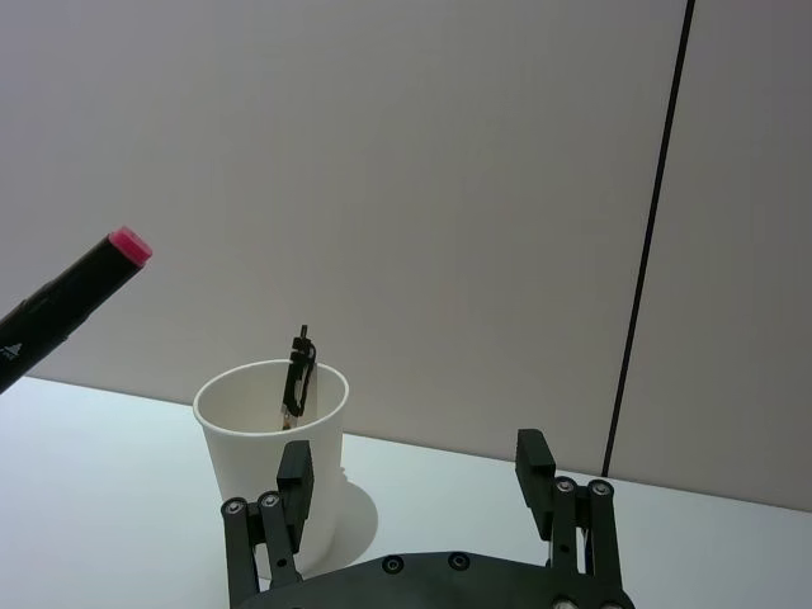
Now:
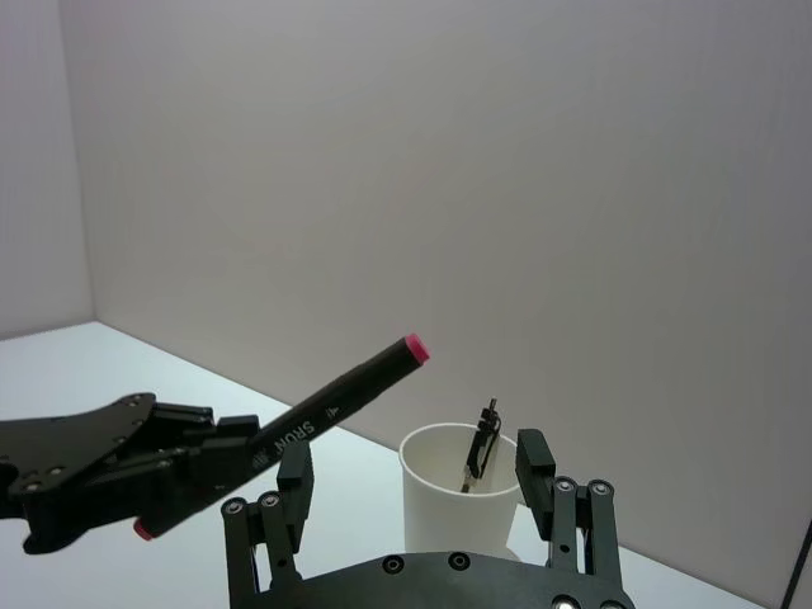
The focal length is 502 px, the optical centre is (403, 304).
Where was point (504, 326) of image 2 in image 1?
[313, 249]
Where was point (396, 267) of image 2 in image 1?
[181, 199]
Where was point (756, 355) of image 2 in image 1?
[556, 237]
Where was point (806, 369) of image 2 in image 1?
[598, 243]
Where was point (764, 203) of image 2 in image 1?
[545, 77]
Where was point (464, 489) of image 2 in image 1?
[285, 428]
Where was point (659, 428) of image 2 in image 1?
[480, 328]
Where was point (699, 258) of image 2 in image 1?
[494, 143]
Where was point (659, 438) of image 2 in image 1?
[482, 338]
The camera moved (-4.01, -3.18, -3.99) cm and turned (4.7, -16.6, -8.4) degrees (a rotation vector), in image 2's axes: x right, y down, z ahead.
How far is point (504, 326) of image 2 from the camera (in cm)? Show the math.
Same point in image 1: (313, 249)
Lens distortion: small
With the camera's turn undone = (313, 249) rotated by (-4.7, 16.6, 8.4) degrees = (465, 289)
Parallax in x = 465 - 504 = -39 px
Pixels from centre = 465 - 403 = 62 px
Depth = (focal length * move right - pixels from centre * move ahead) / parallax = (502 * (-4.01) - 62 * (-3.99)) / (-39) = (-2013.02 - (-247.38)) / (-39) = -1765.64 / (-39) = 45.3 cm
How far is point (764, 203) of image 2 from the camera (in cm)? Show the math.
Same point in image 1: (545, 77)
Lens distortion: small
With the camera's turn undone = (545, 77) rotated by (-4.7, 16.6, 8.4) degrees = (747, 133)
Parallax in y = 133 - 203 = -70 px
Pixels from centre = 133 - 304 = -171 px
Depth = (focal length * move down - pixels from centre * move ahead) / parallax = (502 * (-3.18) - (-171) * (-3.99)) / (-70) = (-1596.36 - 682.29) / (-70) = -2278.65 / (-70) = 32.6 cm
